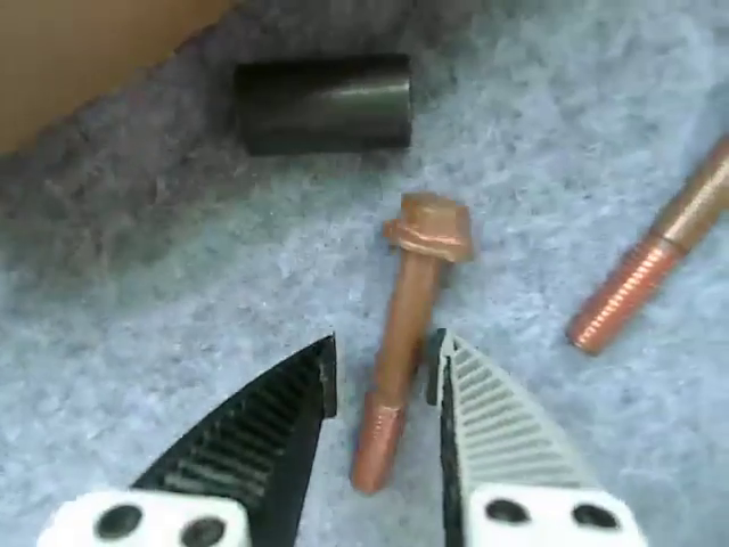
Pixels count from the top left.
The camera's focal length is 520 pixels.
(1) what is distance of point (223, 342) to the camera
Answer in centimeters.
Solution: 12.2 cm or so.
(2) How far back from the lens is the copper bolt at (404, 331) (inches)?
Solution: I'd estimate 4.4 in.
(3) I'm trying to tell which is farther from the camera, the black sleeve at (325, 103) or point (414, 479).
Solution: The more distant is point (414, 479).
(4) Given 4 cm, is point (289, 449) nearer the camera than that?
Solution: no
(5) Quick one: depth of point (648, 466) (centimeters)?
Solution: Roughly 12.9 cm.
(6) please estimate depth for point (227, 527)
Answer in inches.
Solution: Estimated at 2.7 in.
